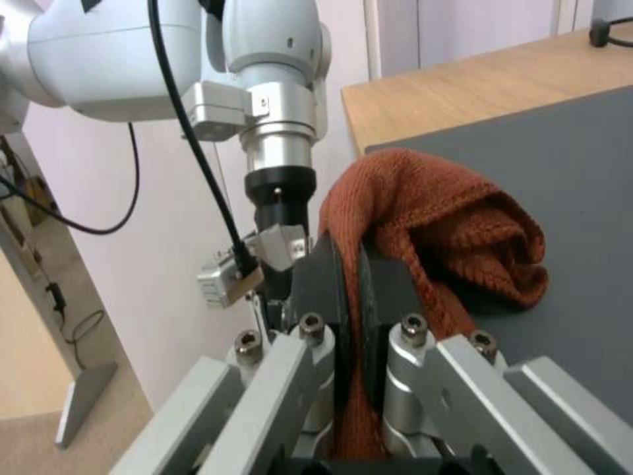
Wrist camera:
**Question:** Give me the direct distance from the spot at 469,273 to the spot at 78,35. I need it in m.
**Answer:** About 0.358 metres apart.

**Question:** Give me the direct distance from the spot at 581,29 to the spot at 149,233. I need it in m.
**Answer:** About 1.020 metres apart.

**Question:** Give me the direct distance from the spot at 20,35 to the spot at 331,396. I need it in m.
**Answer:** About 0.419 metres apart.

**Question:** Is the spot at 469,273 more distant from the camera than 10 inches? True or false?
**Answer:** false

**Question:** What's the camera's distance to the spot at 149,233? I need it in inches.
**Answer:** Close to 33.7 inches.

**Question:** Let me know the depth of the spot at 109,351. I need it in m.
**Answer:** Depth: 1.409 metres.

